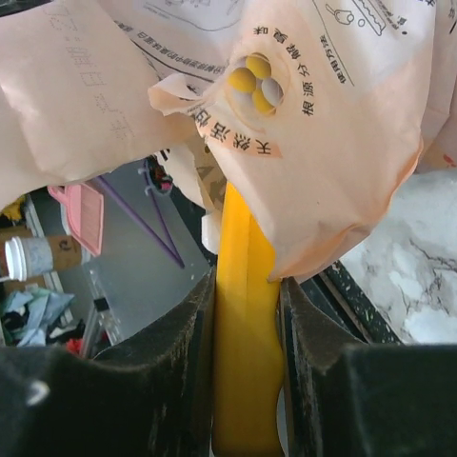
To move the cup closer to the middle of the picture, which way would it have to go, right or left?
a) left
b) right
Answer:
b
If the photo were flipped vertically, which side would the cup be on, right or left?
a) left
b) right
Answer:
a
